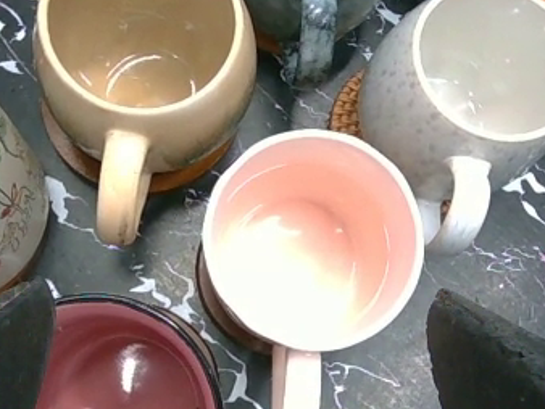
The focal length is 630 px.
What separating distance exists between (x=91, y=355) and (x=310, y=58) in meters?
0.175

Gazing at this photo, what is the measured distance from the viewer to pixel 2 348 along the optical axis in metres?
0.118

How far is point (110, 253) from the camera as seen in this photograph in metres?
0.333

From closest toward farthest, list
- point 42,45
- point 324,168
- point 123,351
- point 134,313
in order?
point 134,313 < point 42,45 < point 324,168 < point 123,351

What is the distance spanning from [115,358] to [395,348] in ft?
0.482

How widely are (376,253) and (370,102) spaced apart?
0.074m

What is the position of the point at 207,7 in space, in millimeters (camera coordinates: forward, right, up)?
(291, -30, 90)

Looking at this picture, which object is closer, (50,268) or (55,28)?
(55,28)

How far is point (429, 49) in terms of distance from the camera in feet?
1.035

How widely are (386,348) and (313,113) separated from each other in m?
0.137

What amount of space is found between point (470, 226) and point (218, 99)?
0.391 feet

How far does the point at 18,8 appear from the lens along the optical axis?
36.1 cm

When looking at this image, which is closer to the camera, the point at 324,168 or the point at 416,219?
the point at 416,219

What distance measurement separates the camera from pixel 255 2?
315 millimetres

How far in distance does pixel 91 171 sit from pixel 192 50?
0.083 m

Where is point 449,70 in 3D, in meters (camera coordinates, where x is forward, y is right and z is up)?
(0.334, 0.091, 0.070)

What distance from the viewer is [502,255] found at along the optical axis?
1.176 feet

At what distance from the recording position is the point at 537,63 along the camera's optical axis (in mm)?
303

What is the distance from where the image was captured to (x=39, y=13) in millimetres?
255

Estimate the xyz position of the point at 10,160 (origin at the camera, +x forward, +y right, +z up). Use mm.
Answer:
(253, -106, 18)

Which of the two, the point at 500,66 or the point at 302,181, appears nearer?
the point at 302,181

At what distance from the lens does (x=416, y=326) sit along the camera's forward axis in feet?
1.125

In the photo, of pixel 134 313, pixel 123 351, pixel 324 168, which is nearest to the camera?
pixel 134 313
